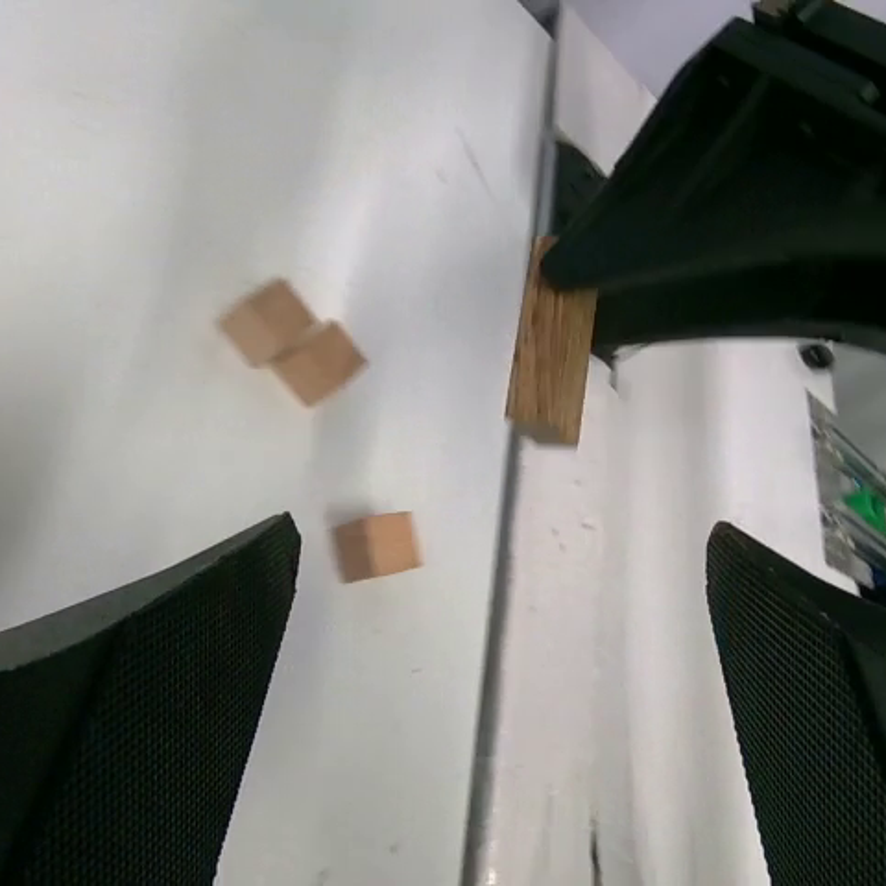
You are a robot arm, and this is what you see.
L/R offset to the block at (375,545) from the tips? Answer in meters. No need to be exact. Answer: left 0.07 m
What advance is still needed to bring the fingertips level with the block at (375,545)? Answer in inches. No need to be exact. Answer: 4 in
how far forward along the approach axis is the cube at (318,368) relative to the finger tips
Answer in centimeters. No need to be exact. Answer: 18 cm
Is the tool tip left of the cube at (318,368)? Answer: no
